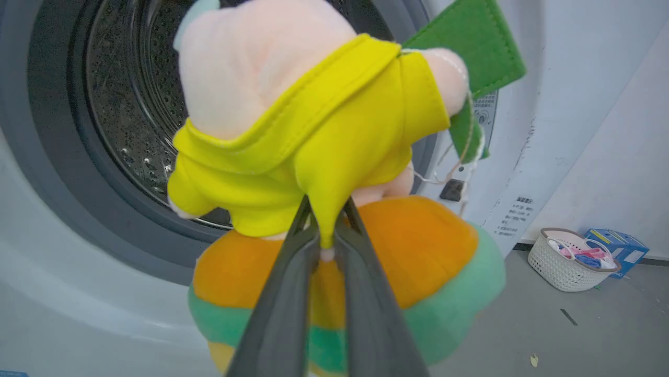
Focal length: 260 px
Now determine: pixel (x=429, y=174) or pixel (x=410, y=15), which is farther from the camera? Pixel (x=429, y=174)
Could you tell me how far apart pixel (x=410, y=15) and pixel (x=592, y=292) really are? Round it. Don't use digits. One hundred forty-five centimetres
Which one is closer to the lens, pixel (x=536, y=82) or pixel (x=80, y=233), in this image? Pixel (x=536, y=82)
Out of pixel (x=64, y=151) and pixel (x=595, y=295), which is closer in? Pixel (x=64, y=151)
distance from camera to pixel (x=592, y=292)? Round it. Don't use digits. One hundred centimetres
how far between pixel (x=595, y=295) and pixel (x=429, y=174)
Round it. Don't use digits. One hundred thirty-three centimetres
